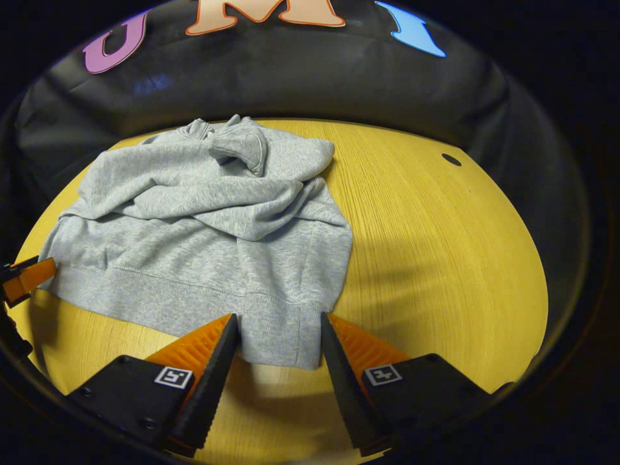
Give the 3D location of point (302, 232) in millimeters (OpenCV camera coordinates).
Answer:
(-7, 0, 206)

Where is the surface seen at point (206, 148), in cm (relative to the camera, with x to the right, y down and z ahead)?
(-13.3, -13.0, 23.3)

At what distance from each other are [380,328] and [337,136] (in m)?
0.410

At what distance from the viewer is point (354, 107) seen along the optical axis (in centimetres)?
44.0

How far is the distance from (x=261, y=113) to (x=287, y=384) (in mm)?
599

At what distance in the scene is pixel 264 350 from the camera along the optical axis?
4.82 inches

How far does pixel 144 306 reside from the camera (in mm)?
128

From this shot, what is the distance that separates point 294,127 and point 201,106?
0.891 ft

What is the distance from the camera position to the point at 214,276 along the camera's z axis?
16.0 cm

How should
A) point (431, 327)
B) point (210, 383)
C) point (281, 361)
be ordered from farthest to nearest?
point (431, 327)
point (281, 361)
point (210, 383)

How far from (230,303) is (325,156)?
225mm

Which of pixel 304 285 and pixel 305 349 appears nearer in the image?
pixel 305 349

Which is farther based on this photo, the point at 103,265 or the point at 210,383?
the point at 103,265

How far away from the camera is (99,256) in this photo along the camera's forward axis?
0.140 m

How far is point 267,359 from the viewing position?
12.0 cm

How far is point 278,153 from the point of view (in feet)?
0.820

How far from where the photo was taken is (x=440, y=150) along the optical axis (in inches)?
17.37

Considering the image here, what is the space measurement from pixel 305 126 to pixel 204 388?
0.520 metres

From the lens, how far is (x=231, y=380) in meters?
0.109

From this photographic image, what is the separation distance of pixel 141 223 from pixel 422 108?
2.232ft

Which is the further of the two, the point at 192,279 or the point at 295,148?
the point at 295,148

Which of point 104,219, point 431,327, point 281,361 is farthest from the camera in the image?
point 104,219

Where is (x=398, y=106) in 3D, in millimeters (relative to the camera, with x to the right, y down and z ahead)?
(253, -376, 423)
